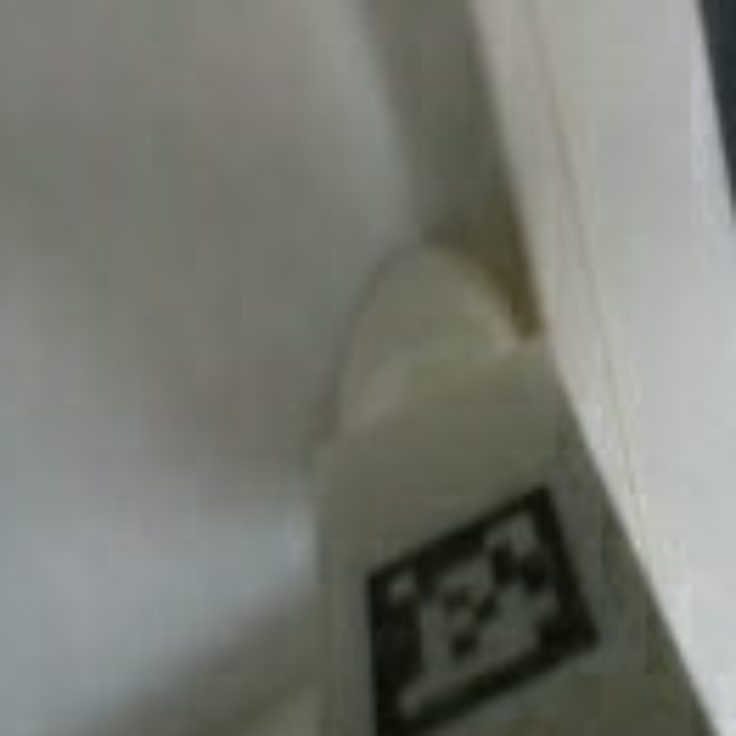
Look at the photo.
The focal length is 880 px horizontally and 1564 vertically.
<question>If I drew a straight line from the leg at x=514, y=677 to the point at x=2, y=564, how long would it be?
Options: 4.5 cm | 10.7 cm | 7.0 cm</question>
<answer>10.7 cm</answer>
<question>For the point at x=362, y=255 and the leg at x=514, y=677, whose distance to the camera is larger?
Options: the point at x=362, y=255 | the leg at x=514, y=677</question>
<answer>the point at x=362, y=255</answer>
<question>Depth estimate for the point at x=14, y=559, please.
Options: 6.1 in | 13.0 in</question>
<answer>6.1 in</answer>
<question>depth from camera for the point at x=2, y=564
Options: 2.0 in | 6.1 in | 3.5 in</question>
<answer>6.1 in</answer>
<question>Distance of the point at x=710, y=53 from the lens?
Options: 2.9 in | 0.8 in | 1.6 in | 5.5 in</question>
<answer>5.5 in</answer>
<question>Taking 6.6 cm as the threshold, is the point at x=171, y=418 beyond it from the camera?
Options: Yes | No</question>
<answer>Yes</answer>
